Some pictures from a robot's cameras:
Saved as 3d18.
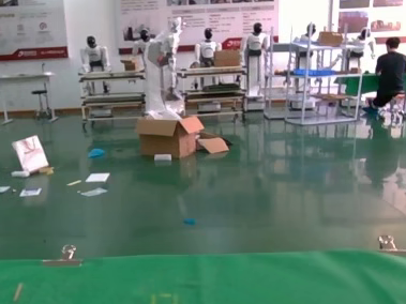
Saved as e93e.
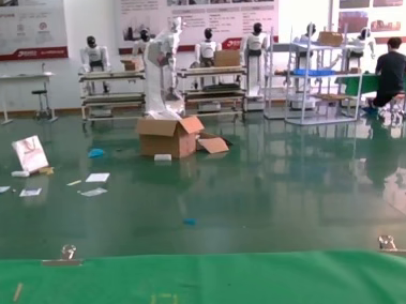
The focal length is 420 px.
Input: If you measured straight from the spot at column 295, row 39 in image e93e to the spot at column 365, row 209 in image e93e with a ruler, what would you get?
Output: 4.31 m.
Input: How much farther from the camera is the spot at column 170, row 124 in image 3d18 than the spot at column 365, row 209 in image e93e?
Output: 0.92 m.
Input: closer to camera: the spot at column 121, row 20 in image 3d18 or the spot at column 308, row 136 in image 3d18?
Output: The spot at column 308, row 136 in image 3d18.
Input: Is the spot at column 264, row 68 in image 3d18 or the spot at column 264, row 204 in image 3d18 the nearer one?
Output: The spot at column 264, row 204 in image 3d18.
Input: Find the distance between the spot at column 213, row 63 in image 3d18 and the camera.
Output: 7.16 m.
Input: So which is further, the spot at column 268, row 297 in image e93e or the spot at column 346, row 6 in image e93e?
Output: The spot at column 346, row 6 in image e93e.
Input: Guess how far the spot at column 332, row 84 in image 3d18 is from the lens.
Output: 6.97 m.
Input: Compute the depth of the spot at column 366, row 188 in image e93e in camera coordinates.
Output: 3.94 m.
